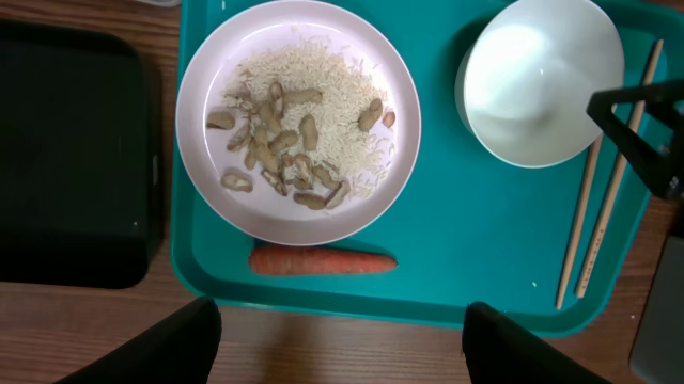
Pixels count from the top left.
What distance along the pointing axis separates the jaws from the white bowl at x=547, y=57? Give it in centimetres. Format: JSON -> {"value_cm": 22.5}
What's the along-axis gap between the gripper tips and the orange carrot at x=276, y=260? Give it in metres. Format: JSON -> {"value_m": 0.162}
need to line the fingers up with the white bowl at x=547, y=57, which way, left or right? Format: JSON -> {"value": "right"}
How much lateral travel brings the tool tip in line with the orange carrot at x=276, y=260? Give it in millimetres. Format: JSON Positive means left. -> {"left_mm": 55}
